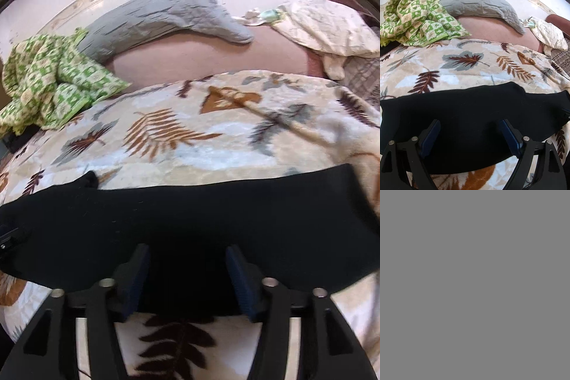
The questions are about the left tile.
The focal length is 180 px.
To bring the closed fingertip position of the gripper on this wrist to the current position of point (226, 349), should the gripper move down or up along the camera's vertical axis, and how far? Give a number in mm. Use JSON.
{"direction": "down", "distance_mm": 66}

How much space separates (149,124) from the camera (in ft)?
0.98

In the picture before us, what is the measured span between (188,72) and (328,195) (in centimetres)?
50.5

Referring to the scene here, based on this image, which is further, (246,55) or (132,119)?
(246,55)

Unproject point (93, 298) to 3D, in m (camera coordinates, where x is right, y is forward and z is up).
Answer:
(-0.043, 0.060, -0.047)

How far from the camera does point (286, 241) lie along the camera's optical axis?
116 mm

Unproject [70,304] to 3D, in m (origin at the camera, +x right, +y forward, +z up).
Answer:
(-0.057, 0.059, -0.053)

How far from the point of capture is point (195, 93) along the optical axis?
1.155ft

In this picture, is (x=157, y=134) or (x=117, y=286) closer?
(x=117, y=286)

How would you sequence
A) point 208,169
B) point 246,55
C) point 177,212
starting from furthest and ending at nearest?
1. point 246,55
2. point 208,169
3. point 177,212

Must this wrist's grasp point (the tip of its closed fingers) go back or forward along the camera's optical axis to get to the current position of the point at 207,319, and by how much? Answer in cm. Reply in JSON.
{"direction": "back", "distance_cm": 2.2}

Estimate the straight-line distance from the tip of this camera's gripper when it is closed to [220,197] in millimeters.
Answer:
53

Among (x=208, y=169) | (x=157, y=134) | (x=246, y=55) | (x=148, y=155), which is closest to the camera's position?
(x=208, y=169)

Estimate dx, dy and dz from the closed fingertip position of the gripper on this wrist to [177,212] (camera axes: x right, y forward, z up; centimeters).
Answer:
(-0.9, 2.2, 2.7)

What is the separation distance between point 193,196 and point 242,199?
0.139 ft

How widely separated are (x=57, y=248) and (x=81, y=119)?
0.41m

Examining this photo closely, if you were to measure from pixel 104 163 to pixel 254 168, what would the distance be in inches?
8.38

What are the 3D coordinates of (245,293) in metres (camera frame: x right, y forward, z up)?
(0.027, 0.074, -0.050)

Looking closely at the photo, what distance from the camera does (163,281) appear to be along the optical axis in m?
0.12

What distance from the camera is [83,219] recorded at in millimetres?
159

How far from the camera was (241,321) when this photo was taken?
0.322ft

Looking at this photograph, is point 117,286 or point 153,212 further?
point 153,212

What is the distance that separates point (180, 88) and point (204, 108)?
0.463ft

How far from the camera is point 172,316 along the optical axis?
10.9 cm

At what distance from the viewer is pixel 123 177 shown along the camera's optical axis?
223 millimetres

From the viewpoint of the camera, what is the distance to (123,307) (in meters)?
0.06

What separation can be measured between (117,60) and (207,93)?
0.39m
